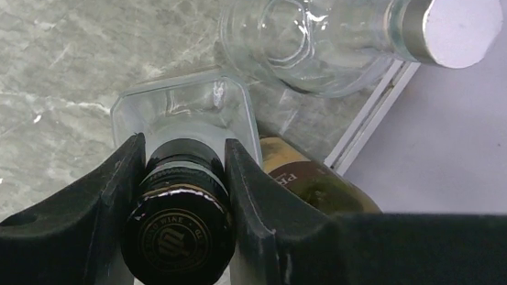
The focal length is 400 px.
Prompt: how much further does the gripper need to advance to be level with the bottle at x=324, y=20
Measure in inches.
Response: 3.9 inches from the fingertips.

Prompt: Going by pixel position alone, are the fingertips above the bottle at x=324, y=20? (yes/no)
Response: No.

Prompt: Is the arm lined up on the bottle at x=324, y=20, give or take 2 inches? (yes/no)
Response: No.

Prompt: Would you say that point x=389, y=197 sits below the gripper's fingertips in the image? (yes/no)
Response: Yes.

